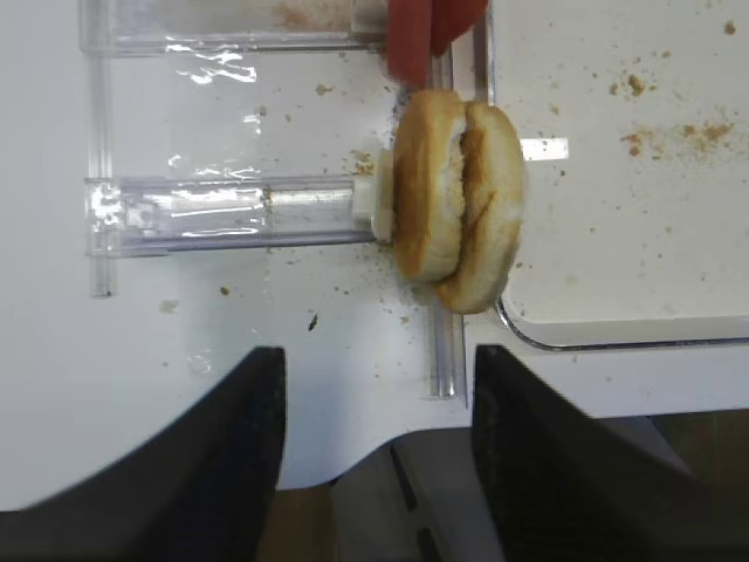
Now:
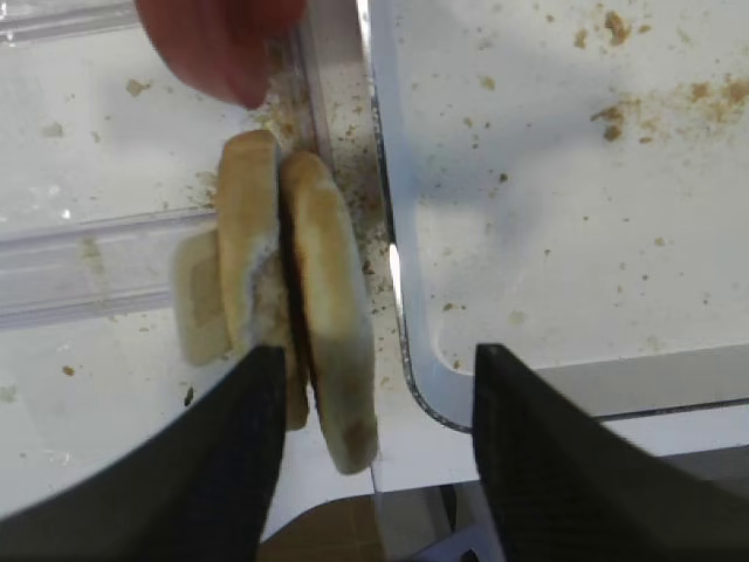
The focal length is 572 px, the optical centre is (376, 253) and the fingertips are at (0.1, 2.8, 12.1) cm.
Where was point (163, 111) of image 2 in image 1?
[336, 107]
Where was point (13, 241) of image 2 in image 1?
[211, 184]
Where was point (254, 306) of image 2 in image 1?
[450, 159]
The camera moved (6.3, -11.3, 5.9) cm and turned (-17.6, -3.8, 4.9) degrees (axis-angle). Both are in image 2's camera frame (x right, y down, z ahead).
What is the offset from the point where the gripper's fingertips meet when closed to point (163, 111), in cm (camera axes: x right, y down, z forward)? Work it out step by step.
In image 1: (336, 107)
Lens distortion: small
Without the rotation = (336, 107) rotated by (17.6, 3.8, -4.9) degrees = (349, -99)
Shift in y = -99 - 111 = -210 px
Pixels from centre = -99 - 253 = -352 px
Depth = (focal length * move down - pixels from centre * move ahead) / shift = (572 * (-11.3) - (-352) * 5.9) / (-210) = (-6463.6 - (-2076.8)) / (-210) = -4386.8 / (-210) = 20.9 cm
Right of the camera = (x - centre x) * depth / focal length = (163 - 376) * 20.9 / 572 = -7.8 cm
Down from the camera = (y - centre y) * depth / focal length = (111 - 253) * 20.9 / 572 = -5.2 cm
From the fingertips = (right, down, depth) - fingertips = (-7.8, -5.2, 20.9) - (0.1, 2.8, 12.1) = (-7.9, -8.0, 8.8) cm
Between the fingers? no
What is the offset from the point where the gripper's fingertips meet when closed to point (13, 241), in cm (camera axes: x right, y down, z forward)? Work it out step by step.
In image 1: (211, 184)
Lens distortion: small
Without the rotation = (211, 184) rotated by (17.6, 3.8, -4.9) degrees = (226, 10)
Shift in y = 10 - 241 = -231 px
Pixels from centre = 10 - 253 = -243 px
Depth = (focal length * move down - pixels from centre * move ahead) / shift = (572 * (-11.3) - (-243) * 5.9) / (-231) = (-6463.6 - (-1433.7)) / (-231) = -5029.9 / (-231) = 21.8 cm
Right of the camera = (x - centre x) * depth / focal length = (13 - 376) * 21.8 / 572 = -13.8 cm
Down from the camera = (y - centre y) * depth / focal length = (241 - 253) * 21.8 / 572 = -0.5 cm
From the fingertips = (right, down, depth) - fingertips = (-13.8, -0.5, 21.8) - (0.1, 2.8, 12.1) = (-13.9, -3.3, 9.7) cm
Between the fingers? no
